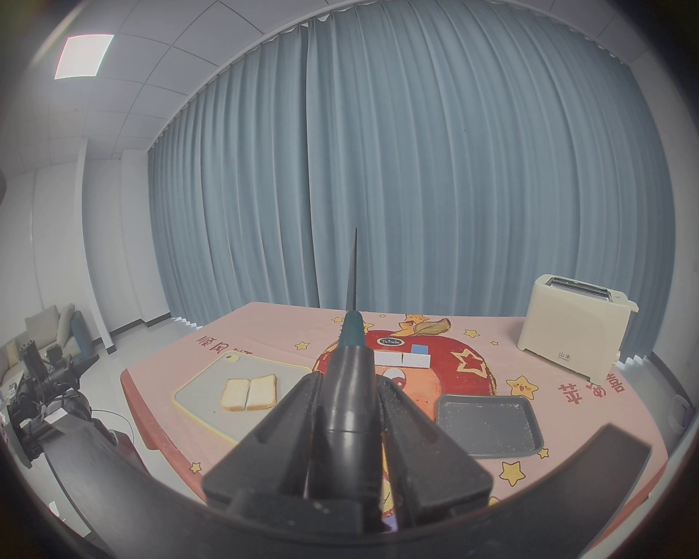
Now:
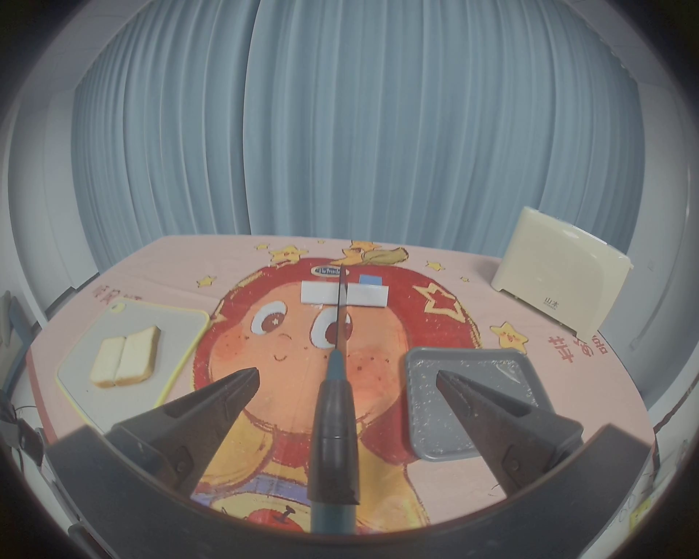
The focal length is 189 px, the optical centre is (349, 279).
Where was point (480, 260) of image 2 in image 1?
[513, 322]
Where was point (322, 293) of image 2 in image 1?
[385, 358]
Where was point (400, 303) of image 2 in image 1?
[439, 365]
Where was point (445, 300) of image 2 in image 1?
[474, 362]
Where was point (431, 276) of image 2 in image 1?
[467, 342]
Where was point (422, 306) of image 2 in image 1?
[455, 367]
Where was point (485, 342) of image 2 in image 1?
[499, 391]
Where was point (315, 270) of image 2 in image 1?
[379, 340]
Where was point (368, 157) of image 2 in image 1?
[415, 233]
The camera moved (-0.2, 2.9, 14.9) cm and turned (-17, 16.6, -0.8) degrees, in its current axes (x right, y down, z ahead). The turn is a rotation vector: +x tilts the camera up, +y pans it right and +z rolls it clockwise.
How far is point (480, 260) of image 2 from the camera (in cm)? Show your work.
Same point in image 1: (513, 322)
Lens distortion: too large to triangulate
Estimated depth ≈ 42.0 cm
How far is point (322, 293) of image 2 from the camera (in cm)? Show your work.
Same point in image 1: (385, 358)
Lens distortion: small
Corrected for the turn = (385, 358) rotated by (17, -16.6, 0.8) degrees = (328, 297)
Shift in x = 328 - 322 = 6 px, too small to triangulate
Estimated depth ≈ 25.0 cm
